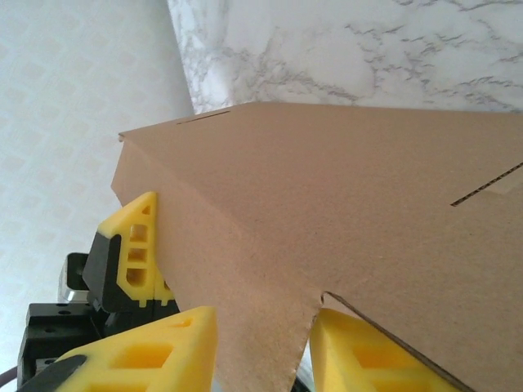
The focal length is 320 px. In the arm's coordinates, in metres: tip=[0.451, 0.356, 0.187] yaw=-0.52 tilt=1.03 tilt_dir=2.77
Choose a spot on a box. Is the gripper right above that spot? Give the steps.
Box: pixel (378, 214)
Spot straight below the gripper: (269, 319)
Gap right in the image ≈ -0.004 m
Gap up in the image ≈ 0.019 m
Image right, in the arm's axes = (cos(yaw), sin(yaw)) = (cos(-0.52), sin(-0.52)) = (0.868, -0.497)
Image up, in the arm's axes = (-sin(yaw), cos(yaw)) = (0.497, 0.868)
Move = gap right · image right + gap up · image up = -0.004 · (0.868, -0.497) + 0.019 · (0.497, 0.868) = (0.006, 0.018) m
New position = tip + move = (0.451, 0.356) + (0.006, 0.018) = (0.457, 0.374) m
Length of the move = √(0.006² + 0.018²) = 0.019 m
Lined up (within 0.02 m)? 0.019 < 0.02, so yes
